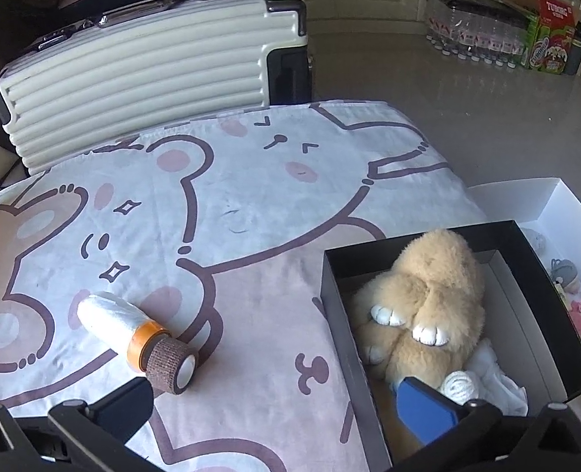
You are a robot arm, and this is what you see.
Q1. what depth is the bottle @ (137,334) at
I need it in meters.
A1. 0.279 m

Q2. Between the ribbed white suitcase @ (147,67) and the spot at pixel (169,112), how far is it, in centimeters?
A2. 8.6 cm

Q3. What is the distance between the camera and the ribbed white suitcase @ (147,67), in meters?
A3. 0.463 m

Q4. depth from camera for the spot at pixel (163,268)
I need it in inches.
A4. 14.6 in

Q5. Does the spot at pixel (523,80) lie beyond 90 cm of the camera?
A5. Yes

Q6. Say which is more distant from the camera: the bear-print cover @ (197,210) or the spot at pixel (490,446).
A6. The bear-print cover @ (197,210)

